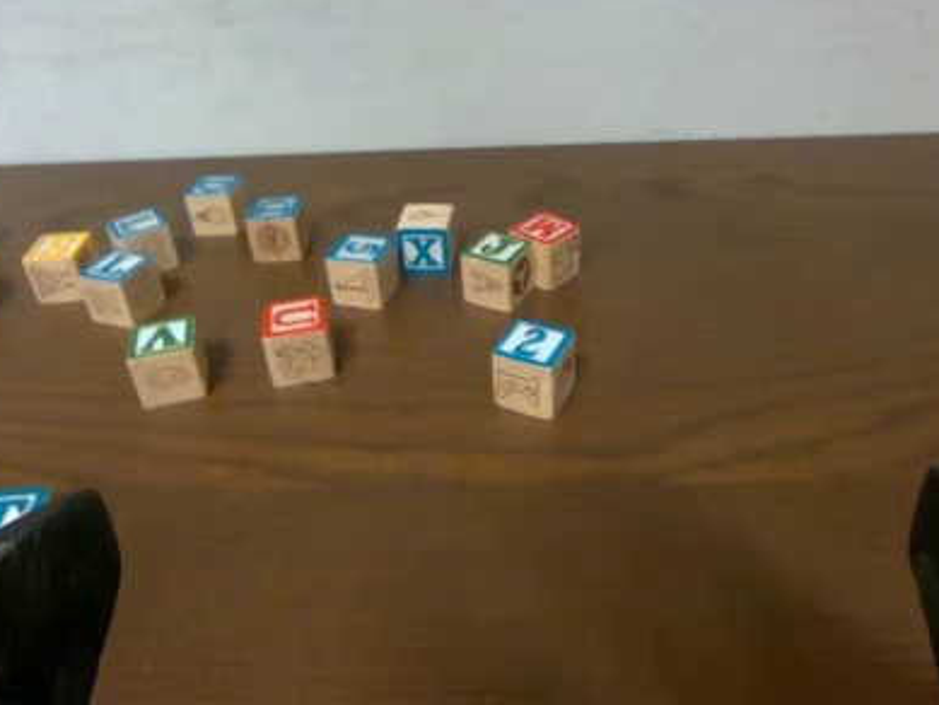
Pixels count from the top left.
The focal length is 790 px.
Q: How wide is the cube at (534, 351), for grasping purposes (centimeters)? Answer in a sentence.
A: Width-wise, the cube at (534, 351) comes in at 3.8 cm.
Q: For this image, determine the depth of the cube at (534, 351). In centimeters, please. Answer in a sentence.
A: Looking through the camera, the cube at (534, 351) is about 34.5 cm away.
